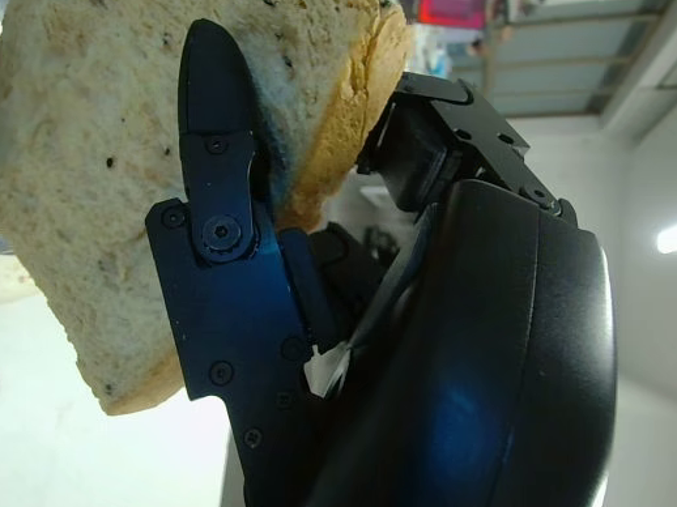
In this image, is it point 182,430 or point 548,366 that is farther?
point 182,430

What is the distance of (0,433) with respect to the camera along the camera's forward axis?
289mm

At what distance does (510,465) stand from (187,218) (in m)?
0.067

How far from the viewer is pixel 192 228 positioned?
75 mm

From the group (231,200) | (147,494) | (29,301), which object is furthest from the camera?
(147,494)

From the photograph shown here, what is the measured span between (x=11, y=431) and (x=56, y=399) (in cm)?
4.0

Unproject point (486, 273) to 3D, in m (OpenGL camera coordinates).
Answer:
(0.024, -0.003, -0.063)

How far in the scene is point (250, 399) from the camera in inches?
2.74

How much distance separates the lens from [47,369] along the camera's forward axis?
0.325 metres

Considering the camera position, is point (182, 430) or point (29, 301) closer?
point (29, 301)

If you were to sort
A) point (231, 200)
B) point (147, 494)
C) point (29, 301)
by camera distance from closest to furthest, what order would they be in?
point (231, 200) → point (29, 301) → point (147, 494)

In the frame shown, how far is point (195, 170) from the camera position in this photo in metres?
0.077

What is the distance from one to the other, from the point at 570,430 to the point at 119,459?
0.474 meters

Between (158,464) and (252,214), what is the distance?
0.500 meters

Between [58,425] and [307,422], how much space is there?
0.377m

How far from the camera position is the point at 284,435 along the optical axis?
0.068 metres

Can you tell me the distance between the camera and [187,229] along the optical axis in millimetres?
76

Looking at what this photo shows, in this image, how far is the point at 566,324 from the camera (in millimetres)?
61

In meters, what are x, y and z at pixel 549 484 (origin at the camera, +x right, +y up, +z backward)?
(0.028, -0.030, -0.051)

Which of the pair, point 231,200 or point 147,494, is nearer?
point 231,200

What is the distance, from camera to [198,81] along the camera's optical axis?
8.2 centimetres

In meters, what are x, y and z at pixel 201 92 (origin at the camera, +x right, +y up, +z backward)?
(-0.028, 0.033, -0.081)
